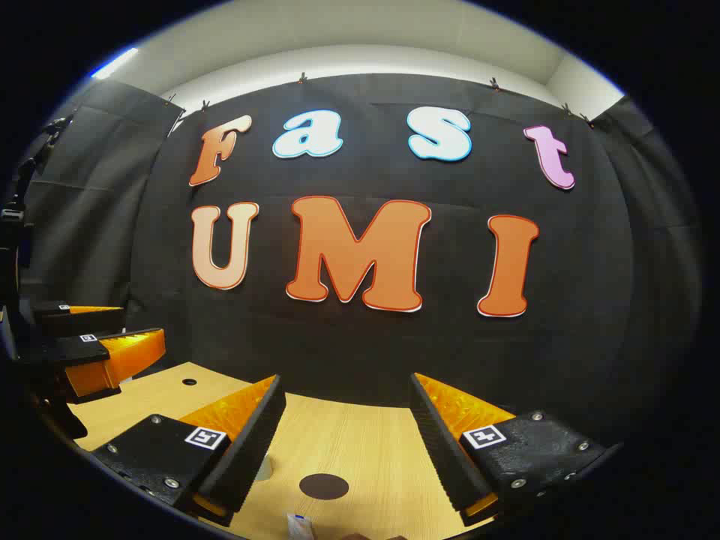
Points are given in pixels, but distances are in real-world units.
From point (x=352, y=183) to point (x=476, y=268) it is 43.6 cm.
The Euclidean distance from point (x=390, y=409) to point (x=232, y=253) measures 75.7 cm.
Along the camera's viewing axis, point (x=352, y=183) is 65.3 cm out.
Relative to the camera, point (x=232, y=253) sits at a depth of 71.3 cm.
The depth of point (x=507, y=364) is 58.0 cm.
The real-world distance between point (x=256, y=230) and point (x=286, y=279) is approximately 20.5 cm.
